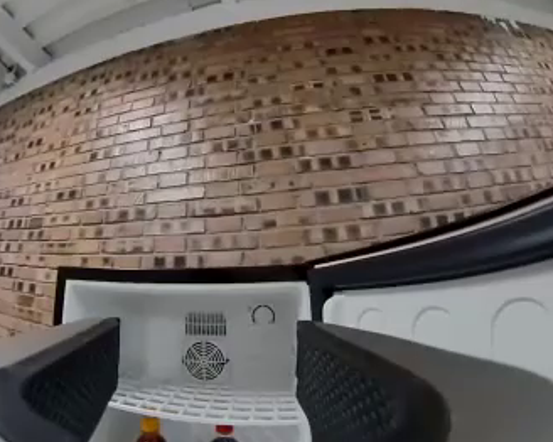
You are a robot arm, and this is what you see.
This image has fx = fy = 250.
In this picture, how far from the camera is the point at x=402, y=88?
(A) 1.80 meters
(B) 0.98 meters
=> B
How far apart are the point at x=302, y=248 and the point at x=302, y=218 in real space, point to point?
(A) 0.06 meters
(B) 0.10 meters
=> B
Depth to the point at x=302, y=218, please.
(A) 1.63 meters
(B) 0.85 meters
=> B
